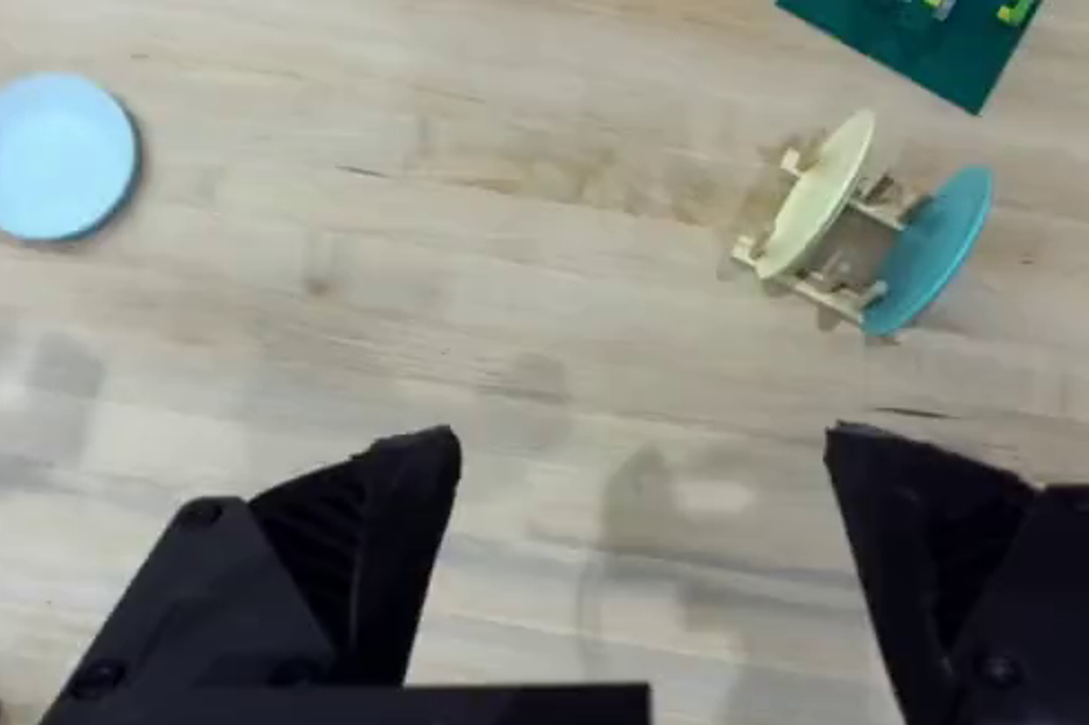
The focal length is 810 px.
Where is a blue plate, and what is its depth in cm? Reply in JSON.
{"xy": [52, 156], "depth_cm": 55.0}
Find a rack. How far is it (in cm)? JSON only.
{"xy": [828, 271], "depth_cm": 54.3}
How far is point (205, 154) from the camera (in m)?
0.554
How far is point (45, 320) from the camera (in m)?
0.542
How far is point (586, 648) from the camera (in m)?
0.522
